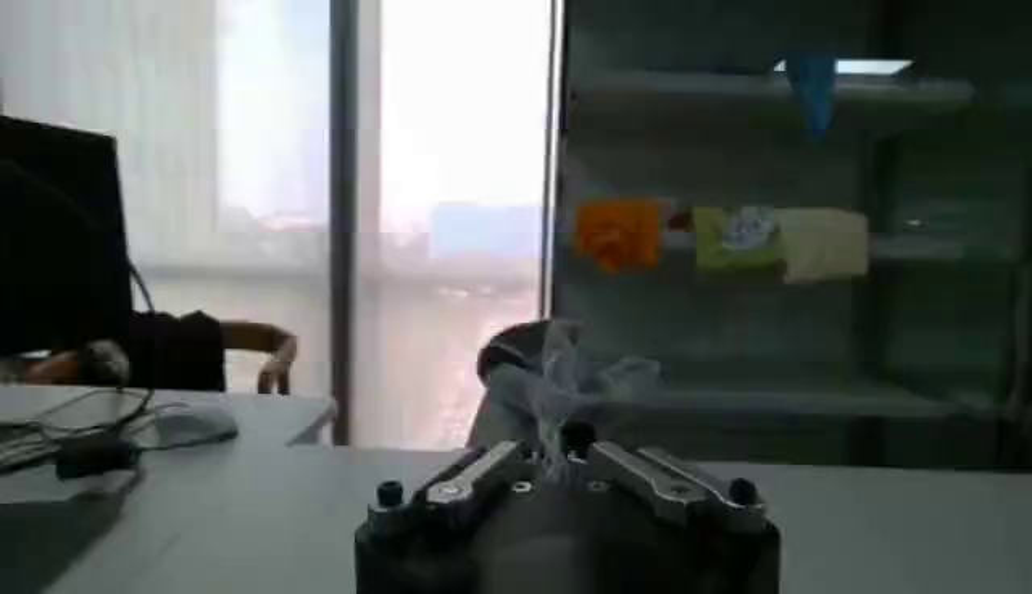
**Before the grasp: does the cloth seen at <826, 239> fit within a 12 cm grip aperture?**
Nope

**How far does the camera sit from the cloth seen at <826, 239>, in cm? A rough figure will do. Just the number.**
116

